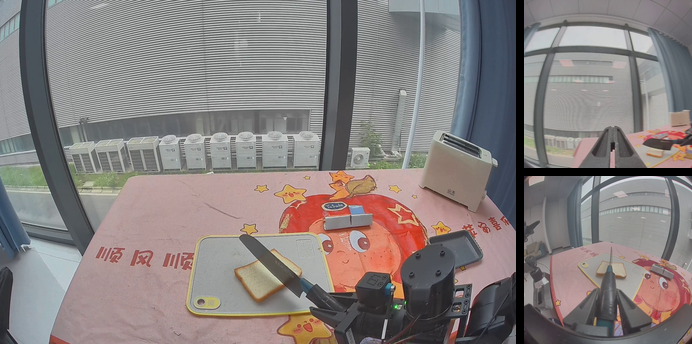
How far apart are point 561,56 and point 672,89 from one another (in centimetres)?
204.4

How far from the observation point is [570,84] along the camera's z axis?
1112mm

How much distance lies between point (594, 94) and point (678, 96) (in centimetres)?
140.6

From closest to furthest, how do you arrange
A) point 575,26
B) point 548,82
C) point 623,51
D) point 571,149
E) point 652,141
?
point 652,141
point 571,149
point 548,82
point 623,51
point 575,26

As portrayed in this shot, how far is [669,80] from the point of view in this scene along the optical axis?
1104 mm

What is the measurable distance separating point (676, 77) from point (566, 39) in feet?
7.374

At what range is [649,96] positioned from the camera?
3.971ft

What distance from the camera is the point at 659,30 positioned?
5.279ft

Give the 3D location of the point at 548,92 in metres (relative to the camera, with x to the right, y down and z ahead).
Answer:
(-0.936, 0.123, 1.024)

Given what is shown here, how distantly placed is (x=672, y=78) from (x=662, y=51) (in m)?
0.610

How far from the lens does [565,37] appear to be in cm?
138.1

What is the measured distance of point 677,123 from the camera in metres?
0.567

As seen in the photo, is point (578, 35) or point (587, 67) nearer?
point (587, 67)

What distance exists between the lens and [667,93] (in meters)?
1.112

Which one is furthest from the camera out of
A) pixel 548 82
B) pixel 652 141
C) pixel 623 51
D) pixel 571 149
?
pixel 623 51

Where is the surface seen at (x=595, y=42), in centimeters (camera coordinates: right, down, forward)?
(-24.3, -81.7, 141.2)

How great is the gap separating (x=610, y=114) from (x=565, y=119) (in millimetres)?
671

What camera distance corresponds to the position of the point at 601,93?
1.145m

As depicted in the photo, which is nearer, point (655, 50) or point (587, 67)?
point (587, 67)

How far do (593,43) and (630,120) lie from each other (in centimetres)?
154.9

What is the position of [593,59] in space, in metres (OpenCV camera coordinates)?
(-0.255, -0.433, 1.295)

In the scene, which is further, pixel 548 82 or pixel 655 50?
pixel 655 50

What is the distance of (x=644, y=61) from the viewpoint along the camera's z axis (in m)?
1.453
